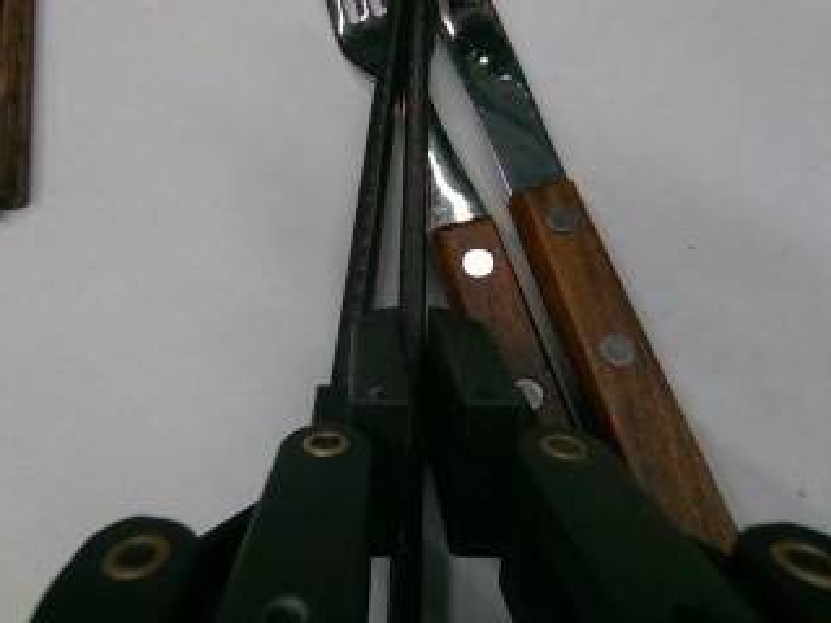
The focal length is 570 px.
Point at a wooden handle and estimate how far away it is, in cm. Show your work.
Position in the image: (645, 432)
Opposite edges: (583, 389), (652, 356)
Size in pixels = sqrt((652 - 583)^2 + (389 - 356)^2) = 76 px
Real size ≈ 1.3 cm
Distance from the camera = focal length * real size / size in pixels = 570 * 1.3 / 76 = 9.8 cm
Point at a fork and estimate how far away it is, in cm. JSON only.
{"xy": [484, 292], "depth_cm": 10.7}
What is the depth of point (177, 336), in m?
0.12
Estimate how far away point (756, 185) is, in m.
0.12
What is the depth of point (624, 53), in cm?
13.0
